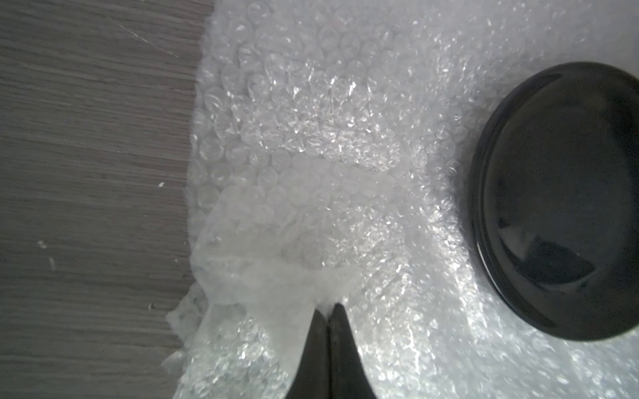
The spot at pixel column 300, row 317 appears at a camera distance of 4.7 in.
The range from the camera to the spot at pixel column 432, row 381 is 5.1 in.
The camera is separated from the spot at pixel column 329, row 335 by 3.0 in.
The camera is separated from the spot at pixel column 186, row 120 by 4.9 in.
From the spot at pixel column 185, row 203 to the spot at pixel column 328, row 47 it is 4.4 in.
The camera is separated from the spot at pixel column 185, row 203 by 4.9 in.
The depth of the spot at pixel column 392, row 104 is 4.9 in.
